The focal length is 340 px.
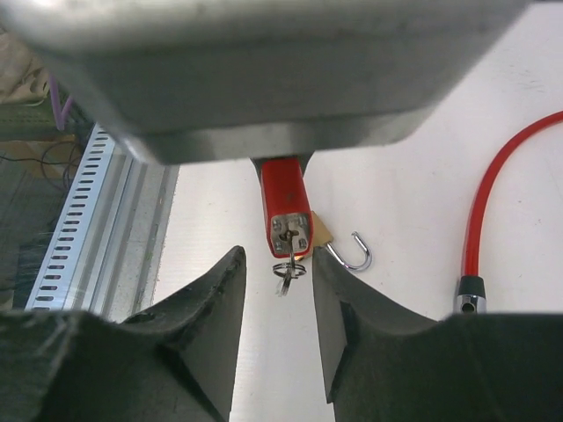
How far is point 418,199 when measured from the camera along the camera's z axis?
0.388 metres

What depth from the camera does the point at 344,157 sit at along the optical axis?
0.417 metres

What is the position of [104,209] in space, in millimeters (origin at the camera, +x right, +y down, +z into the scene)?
(-206, -4, 393)

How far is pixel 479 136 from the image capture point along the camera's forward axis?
0.429m

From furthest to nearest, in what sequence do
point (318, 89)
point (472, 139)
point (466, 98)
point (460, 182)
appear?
point (466, 98)
point (472, 139)
point (460, 182)
point (318, 89)

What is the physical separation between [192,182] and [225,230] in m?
0.078

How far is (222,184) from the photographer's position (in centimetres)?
40.3

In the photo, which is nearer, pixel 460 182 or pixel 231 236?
pixel 231 236

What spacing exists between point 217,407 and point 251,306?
257 millimetres

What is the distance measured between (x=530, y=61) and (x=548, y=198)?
0.240 metres

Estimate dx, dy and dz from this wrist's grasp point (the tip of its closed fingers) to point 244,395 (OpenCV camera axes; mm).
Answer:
(-32, 142, 149)

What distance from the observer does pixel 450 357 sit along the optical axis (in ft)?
0.116

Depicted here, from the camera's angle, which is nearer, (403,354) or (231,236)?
(403,354)

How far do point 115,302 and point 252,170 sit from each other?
0.205m

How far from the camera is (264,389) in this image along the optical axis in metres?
0.300

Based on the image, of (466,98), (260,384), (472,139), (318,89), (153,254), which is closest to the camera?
(318,89)

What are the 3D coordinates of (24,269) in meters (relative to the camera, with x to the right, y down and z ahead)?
(-0.274, 0.059, 0.359)

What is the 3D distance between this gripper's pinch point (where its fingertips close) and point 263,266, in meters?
0.208

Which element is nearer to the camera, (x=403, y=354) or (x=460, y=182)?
(x=403, y=354)

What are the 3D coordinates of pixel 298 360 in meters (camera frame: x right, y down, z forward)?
(0.014, 0.133, 0.310)

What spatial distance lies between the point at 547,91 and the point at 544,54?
0.267 feet

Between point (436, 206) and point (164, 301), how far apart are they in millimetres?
360

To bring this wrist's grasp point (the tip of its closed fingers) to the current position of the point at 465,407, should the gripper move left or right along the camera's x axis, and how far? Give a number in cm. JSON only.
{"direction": "right", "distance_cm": 1.9}

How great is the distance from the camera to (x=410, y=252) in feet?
1.173

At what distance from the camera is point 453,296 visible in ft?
1.097

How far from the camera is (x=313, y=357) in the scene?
0.311 meters

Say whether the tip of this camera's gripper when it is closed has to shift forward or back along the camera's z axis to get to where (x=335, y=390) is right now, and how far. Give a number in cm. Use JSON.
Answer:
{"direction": "back", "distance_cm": 6.3}
